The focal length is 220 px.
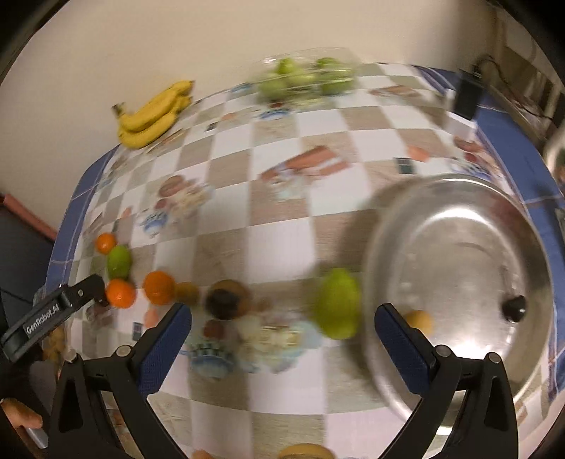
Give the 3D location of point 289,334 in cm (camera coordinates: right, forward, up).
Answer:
(0.6, 17.4, -7.8)

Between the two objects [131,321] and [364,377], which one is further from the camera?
[131,321]

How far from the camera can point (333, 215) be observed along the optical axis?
20.7cm

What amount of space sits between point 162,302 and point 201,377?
88 millimetres

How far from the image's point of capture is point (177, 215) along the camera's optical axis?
0.861ft

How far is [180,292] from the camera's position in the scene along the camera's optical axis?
19.1cm

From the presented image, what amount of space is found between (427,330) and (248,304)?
15.6 cm

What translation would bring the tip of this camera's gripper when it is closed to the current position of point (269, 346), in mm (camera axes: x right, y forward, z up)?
(-12, 44, -54)

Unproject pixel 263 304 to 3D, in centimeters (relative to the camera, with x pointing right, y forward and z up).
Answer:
(-1.6, 19.0, -5.6)

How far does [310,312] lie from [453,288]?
13.6 cm

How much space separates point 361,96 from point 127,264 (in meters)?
0.435

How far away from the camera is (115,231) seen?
295 mm

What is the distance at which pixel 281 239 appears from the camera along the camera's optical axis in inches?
8.34

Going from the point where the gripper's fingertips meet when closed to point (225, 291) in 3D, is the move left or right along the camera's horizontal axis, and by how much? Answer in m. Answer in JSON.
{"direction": "left", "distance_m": 0.052}

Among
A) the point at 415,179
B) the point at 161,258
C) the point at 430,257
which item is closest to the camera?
the point at 430,257

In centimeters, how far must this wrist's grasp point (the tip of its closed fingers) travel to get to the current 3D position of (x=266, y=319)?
6.5

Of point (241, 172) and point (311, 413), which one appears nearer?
point (311, 413)

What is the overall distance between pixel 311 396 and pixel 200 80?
593mm

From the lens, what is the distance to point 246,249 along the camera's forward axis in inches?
8.56

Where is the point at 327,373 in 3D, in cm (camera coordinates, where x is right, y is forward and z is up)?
(3.8, 15.3, -10.7)

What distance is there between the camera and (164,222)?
265 mm

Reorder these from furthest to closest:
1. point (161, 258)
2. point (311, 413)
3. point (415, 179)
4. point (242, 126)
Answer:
1. point (242, 126)
2. point (161, 258)
3. point (415, 179)
4. point (311, 413)

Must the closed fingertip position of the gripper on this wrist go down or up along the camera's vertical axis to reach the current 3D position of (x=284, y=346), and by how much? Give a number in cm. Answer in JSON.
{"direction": "down", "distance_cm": 5.2}

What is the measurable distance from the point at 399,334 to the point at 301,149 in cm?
23.7

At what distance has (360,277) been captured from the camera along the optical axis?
7.02 inches

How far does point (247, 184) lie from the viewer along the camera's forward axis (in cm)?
25.0
